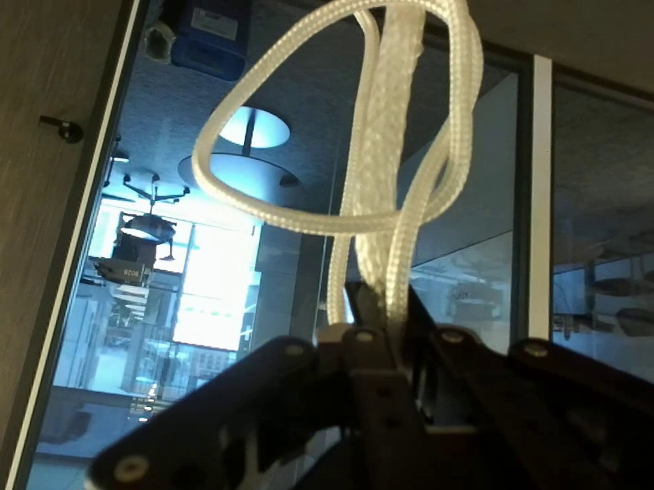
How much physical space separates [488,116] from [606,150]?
877mm

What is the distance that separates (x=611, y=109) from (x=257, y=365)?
3.278 metres

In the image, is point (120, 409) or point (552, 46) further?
point (120, 409)

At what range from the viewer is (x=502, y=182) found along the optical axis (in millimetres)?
2727

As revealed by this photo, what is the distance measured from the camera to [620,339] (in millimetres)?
3587

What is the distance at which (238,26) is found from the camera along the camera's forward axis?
2.271 m

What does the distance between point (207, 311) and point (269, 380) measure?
4.872 metres

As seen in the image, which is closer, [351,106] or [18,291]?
[18,291]

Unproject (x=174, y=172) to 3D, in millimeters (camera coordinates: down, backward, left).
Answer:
(-689, -4650, 1447)

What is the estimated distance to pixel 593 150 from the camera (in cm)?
325.0

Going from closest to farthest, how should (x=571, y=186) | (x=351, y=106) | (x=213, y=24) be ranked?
(x=213, y=24)
(x=351, y=106)
(x=571, y=186)

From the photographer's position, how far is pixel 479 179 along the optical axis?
291.4 centimetres

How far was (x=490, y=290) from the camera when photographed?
2.664m

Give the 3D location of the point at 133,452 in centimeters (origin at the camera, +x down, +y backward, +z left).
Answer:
(3.6, -8.5, 3.4)

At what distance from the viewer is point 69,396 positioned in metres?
3.400

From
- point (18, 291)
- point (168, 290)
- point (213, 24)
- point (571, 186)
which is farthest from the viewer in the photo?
point (168, 290)

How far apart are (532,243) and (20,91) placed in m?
2.315

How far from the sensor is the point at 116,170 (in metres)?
4.717

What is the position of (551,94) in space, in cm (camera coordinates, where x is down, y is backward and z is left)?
(-77.1, -266.5, -114.5)

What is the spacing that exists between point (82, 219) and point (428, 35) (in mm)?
1846

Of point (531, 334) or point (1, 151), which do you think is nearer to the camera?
point (1, 151)

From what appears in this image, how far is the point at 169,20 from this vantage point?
2.165 m

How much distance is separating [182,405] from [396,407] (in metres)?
0.042
